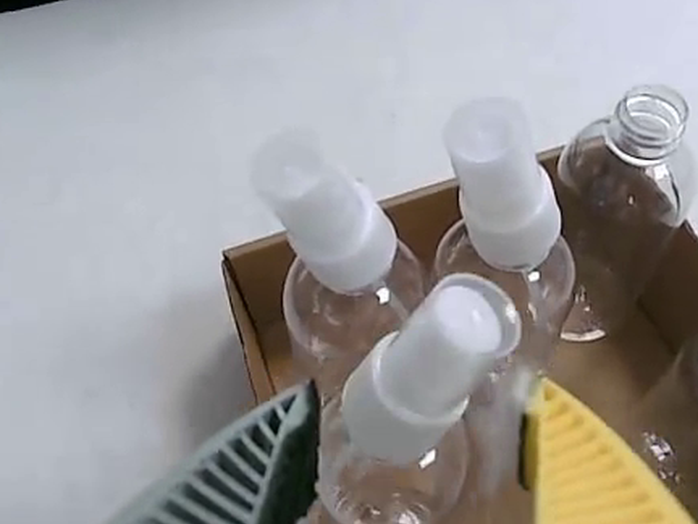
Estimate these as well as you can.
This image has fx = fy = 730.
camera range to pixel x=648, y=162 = 21.0 centimetres
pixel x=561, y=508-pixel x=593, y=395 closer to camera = pixel x=561, y=508
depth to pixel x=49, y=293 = 31.7 centimetres
